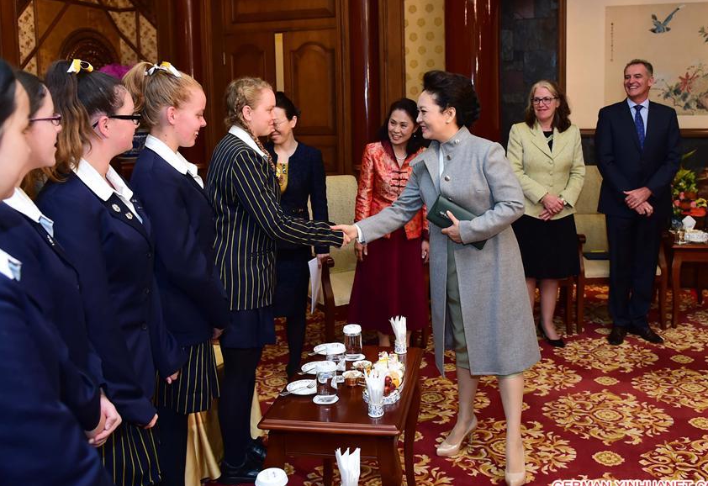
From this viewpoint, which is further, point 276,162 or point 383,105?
point 383,105

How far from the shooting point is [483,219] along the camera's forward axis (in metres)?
2.93

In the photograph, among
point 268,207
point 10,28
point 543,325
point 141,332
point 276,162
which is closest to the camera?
point 141,332

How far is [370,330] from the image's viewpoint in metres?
5.10

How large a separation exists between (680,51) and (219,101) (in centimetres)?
447

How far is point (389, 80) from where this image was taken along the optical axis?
277 inches

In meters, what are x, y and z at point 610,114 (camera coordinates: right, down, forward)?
(1.84, -0.92, 5.17)

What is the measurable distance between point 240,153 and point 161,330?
894 mm

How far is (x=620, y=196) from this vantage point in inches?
199

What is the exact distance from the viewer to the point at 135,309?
2127 millimetres

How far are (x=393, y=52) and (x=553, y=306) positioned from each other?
3095 mm

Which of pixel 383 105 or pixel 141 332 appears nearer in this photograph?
pixel 141 332

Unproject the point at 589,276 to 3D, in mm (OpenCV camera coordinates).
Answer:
(1762, 248, 5384)

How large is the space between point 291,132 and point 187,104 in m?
1.76

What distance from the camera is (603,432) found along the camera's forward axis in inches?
144

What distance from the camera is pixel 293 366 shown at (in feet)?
14.1

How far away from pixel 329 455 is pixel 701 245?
159 inches

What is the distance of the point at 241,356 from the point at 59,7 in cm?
785

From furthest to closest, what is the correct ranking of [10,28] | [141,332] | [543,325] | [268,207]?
[10,28]
[543,325]
[268,207]
[141,332]

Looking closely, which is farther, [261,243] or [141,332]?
[261,243]

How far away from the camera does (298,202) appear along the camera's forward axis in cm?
422

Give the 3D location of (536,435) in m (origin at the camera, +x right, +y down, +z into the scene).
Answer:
(0.92, 0.97, 3.64)

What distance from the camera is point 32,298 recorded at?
4.08 feet
